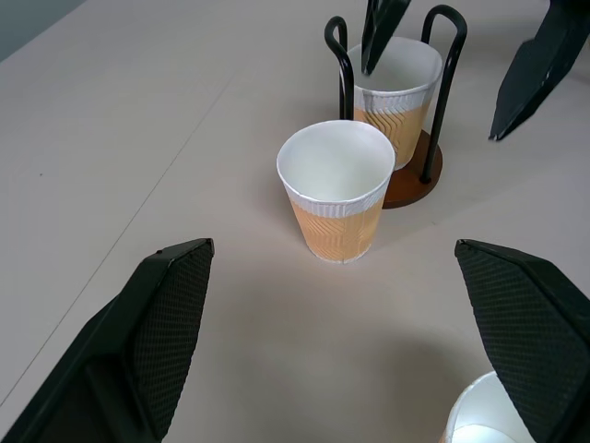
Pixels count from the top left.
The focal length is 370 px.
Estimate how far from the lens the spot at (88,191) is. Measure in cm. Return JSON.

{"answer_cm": 35.7}

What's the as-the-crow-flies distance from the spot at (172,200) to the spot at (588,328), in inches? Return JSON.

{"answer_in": 12.5}

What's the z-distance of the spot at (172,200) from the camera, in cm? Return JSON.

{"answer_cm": 33.2}

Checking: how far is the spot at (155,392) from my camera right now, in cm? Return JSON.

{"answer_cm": 6.7}

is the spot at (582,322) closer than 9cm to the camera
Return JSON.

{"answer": true}

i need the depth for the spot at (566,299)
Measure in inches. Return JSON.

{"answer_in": 2.6}

